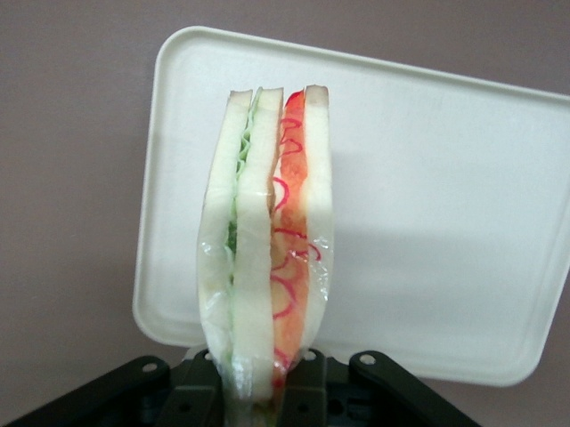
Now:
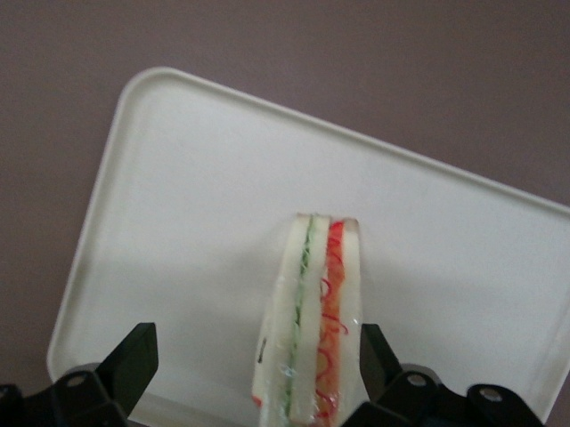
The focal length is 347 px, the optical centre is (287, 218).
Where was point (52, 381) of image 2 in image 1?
[138, 331]
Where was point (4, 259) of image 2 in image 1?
[72, 232]
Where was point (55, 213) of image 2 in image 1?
[110, 181]
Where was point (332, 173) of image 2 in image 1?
[356, 101]
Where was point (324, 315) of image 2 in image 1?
moved
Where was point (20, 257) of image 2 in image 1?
[87, 227]
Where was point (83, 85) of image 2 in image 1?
[113, 56]
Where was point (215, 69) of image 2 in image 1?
[234, 21]
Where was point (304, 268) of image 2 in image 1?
moved
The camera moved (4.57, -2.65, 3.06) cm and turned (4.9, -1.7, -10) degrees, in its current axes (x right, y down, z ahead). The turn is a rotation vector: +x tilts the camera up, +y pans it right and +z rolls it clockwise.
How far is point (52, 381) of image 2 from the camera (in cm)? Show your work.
In image 1: (138, 331)
Lens distortion: small
With the camera's turn undone = (138, 331) rotated by (-4.9, 1.7, 10) degrees = (126, 335)
Disparity in x = 126 - 52 = 74 px
Pixels from centre = 126 - 287 = -161 px
Depth = (focal length * move right - pixels from centre * move ahead) / disparity = (347 * 4.57 - (-161) * 3.06) / 74 = (1585.79 - (-492.66)) / 74 = 2078.45 / 74 = 28.1 cm
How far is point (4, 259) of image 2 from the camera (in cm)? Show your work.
In image 1: (72, 232)
Lens distortion: small
With the camera's turn undone = (72, 232) rotated by (-4.9, 1.7, 10) degrees = (84, 225)
Disparity in x = 84 - 4 = 80 px
Pixels from centre = 84 - 287 = -203 px
Depth = (focal length * move right - pixels from centre * move ahead) / disparity = (347 * 4.57 - (-203) * 3.06) / 80 = (1585.79 - (-621.18)) / 80 = 2206.97 / 80 = 27.6 cm
